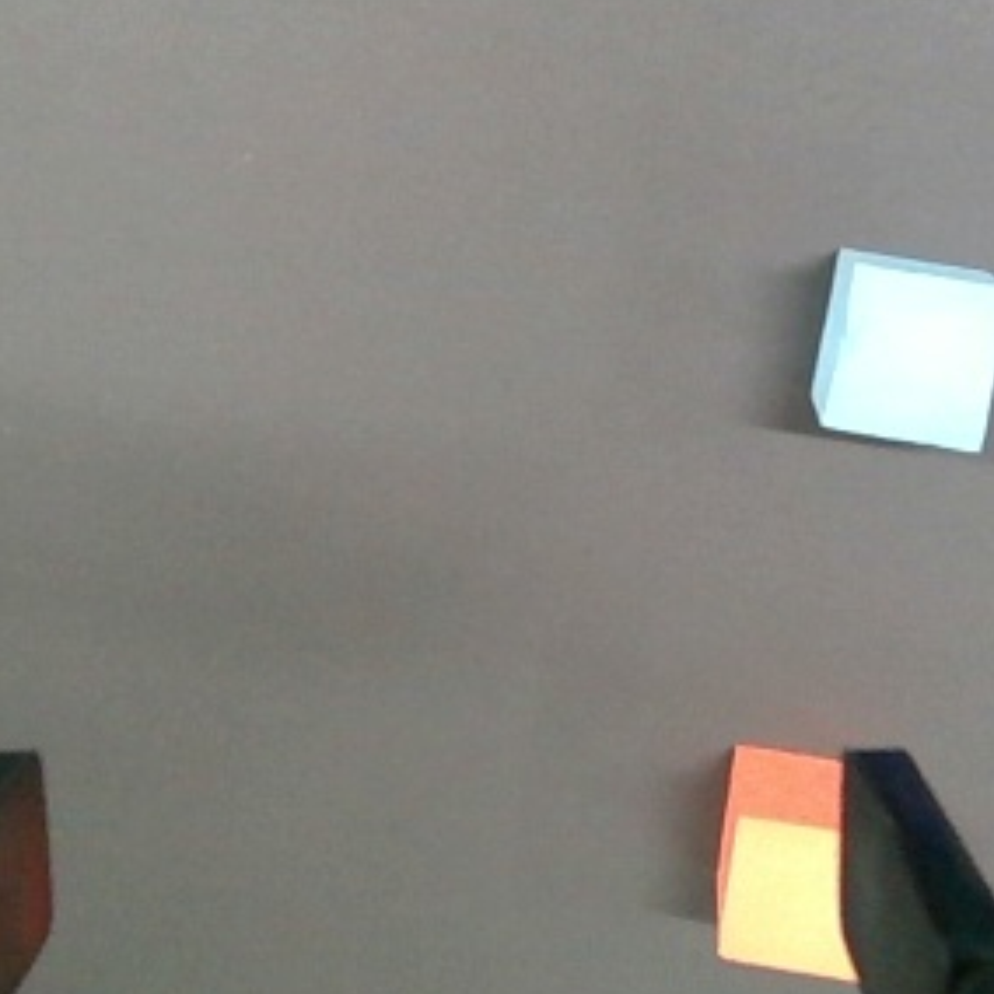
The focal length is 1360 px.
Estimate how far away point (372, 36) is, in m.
0.562
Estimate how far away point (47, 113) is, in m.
0.588
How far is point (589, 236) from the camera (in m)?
0.562
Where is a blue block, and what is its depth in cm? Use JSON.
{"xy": [911, 330], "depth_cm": 49.2}
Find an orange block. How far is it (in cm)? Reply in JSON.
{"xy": [782, 813], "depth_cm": 53.7}
